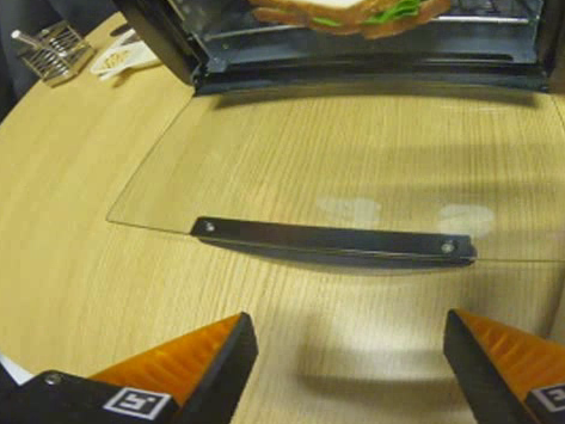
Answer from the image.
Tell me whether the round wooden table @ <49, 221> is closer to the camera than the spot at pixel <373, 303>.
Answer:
no
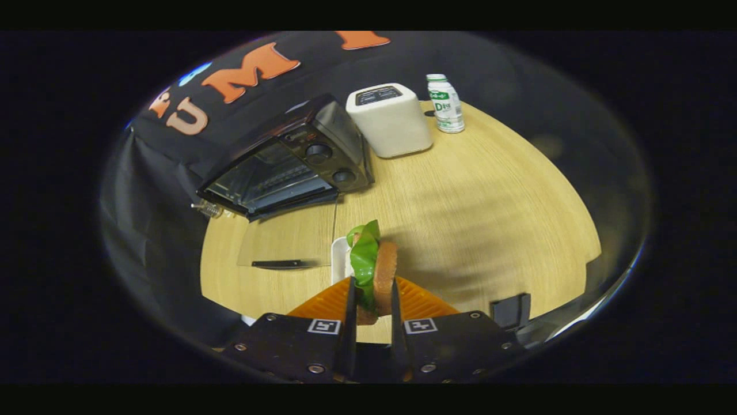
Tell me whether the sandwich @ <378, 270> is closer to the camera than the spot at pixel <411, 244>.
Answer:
yes
